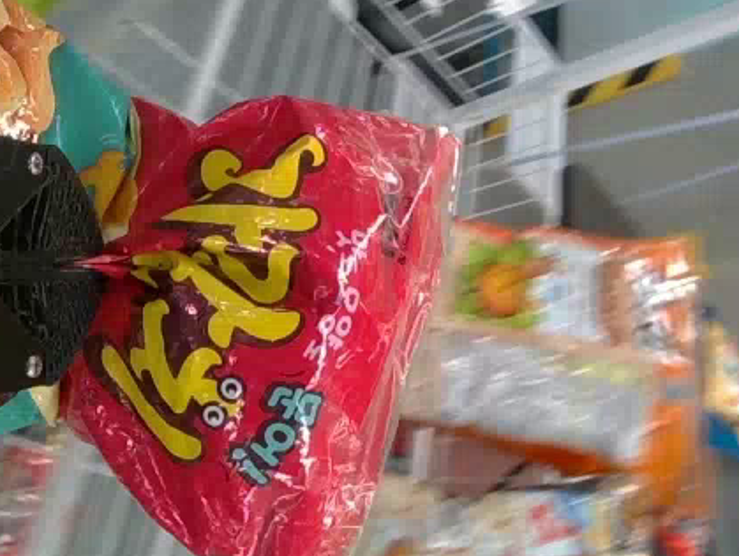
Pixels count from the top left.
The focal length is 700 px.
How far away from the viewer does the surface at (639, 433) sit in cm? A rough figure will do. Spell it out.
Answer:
thirty-nine centimetres
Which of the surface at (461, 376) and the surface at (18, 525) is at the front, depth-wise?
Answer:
the surface at (461, 376)
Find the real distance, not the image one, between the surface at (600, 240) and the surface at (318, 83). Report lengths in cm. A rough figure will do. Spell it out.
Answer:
one hundred seventy-four centimetres
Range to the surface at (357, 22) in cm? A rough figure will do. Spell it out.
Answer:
two hundred twenty-five centimetres
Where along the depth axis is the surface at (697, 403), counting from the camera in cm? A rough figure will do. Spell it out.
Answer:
forty-one centimetres
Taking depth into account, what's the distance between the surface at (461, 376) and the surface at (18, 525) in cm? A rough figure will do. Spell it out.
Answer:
forty-four centimetres
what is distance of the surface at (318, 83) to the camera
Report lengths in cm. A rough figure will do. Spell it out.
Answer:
two hundred six centimetres
